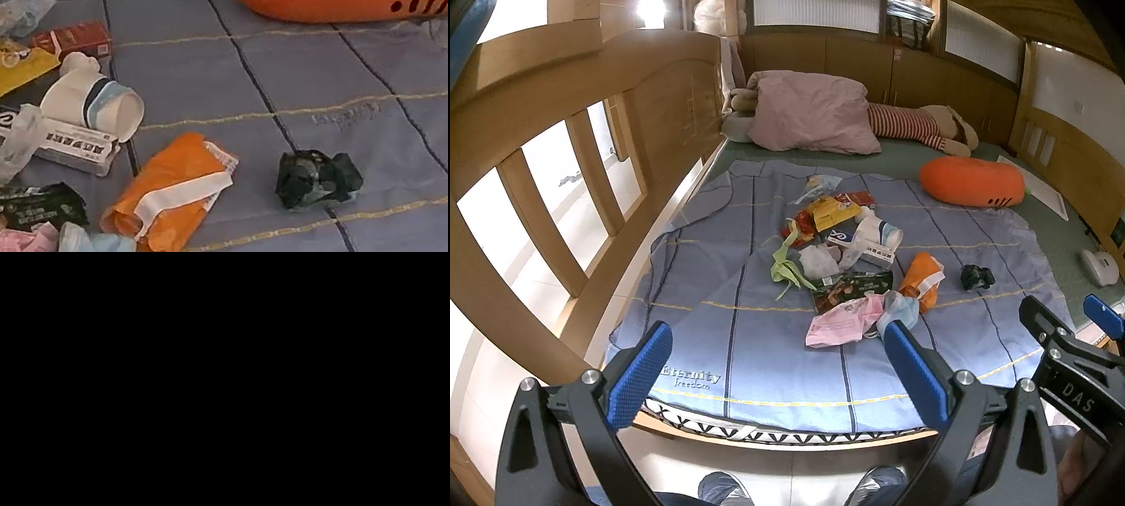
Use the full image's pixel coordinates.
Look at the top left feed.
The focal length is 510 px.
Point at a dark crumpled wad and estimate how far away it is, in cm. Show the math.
Position in the image: (314, 180)
Edges: (315, 150), (321, 206)
Size in the image = √((321 − 315)² + (206 − 150)²) = 56 px
Actual size ≈ 5.1 cm
Depth = focal length × actual size ÷ size in the image = 510 × 5.1 ÷ 56 = 46.4 cm
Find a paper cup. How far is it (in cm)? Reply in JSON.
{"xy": [93, 100], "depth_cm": 50.0}
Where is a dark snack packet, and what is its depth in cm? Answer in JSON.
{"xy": [7, 211], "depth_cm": 39.5}
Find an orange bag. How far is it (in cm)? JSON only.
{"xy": [167, 195], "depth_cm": 40.1}
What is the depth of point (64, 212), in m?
0.40
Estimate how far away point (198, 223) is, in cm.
43.4
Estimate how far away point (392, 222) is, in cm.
43.5
